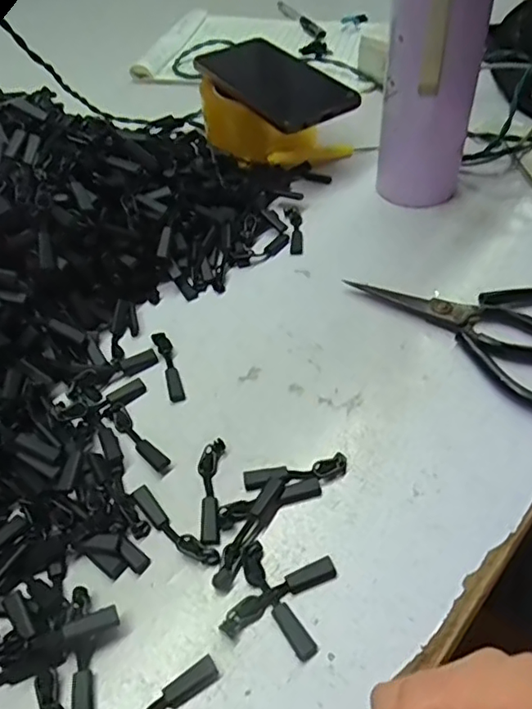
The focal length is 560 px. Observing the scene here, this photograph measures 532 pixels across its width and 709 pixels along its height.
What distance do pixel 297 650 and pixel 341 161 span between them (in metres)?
0.39

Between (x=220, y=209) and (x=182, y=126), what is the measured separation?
0.17m

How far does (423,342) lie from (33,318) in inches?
9.72

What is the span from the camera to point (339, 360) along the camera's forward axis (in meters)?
0.35

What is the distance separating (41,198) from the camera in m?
0.35

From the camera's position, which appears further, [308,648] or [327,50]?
[327,50]

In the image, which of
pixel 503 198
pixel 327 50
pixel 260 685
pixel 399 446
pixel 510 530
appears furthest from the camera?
pixel 327 50

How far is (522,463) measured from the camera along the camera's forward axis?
11.61 inches

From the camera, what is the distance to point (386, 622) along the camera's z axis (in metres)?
0.25

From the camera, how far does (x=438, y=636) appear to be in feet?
0.81

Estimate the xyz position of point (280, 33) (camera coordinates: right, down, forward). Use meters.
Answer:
(0.018, -0.398, 0.693)

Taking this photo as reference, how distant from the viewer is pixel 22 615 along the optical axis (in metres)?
0.25

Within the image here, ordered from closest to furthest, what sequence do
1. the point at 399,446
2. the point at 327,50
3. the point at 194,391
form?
1. the point at 399,446
2. the point at 194,391
3. the point at 327,50

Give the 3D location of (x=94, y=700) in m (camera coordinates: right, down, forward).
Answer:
(-0.072, 0.146, 0.236)

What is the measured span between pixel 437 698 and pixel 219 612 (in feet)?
0.36

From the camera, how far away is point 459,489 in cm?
28.9

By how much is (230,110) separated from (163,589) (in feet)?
1.23

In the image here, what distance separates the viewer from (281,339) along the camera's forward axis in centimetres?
36.3

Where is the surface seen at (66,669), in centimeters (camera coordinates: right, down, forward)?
(-8.6, 13.6, 24.2)

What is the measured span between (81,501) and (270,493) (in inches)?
3.86

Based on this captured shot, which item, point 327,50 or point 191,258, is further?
point 327,50

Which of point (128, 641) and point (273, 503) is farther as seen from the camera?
point (273, 503)

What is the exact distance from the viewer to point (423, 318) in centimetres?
36.0
